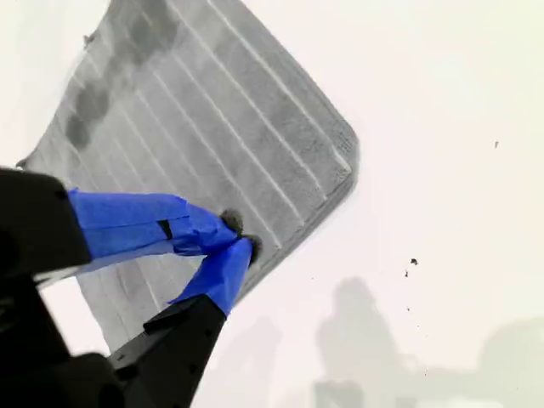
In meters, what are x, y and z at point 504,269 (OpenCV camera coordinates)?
(0.118, 0.034, 0.199)

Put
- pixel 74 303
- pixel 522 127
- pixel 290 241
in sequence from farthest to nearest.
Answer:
pixel 74 303, pixel 290 241, pixel 522 127

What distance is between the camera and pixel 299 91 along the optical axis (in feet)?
0.859

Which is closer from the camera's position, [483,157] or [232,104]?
[483,157]

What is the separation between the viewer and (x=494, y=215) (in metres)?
0.203

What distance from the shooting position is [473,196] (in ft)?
0.683

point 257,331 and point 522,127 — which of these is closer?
point 522,127

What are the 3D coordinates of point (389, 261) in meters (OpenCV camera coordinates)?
(0.069, 0.035, 0.231)

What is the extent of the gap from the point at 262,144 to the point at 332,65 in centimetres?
7.1

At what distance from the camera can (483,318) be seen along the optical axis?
0.668ft

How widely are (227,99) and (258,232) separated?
10.4 cm

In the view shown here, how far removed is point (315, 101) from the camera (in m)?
0.256

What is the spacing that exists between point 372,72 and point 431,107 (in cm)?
4.4

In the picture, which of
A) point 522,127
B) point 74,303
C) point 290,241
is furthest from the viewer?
point 74,303

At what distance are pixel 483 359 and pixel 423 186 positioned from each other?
97mm

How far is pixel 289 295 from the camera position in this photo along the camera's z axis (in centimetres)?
26.7

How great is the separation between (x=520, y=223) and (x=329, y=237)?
10.6cm

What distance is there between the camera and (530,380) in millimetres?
191

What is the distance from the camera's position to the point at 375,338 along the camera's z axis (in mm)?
234

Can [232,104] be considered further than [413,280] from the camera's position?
Yes

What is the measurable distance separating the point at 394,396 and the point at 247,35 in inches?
10.30

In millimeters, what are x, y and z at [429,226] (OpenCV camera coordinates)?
(88, 13, 219)

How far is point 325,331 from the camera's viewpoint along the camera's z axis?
252 millimetres
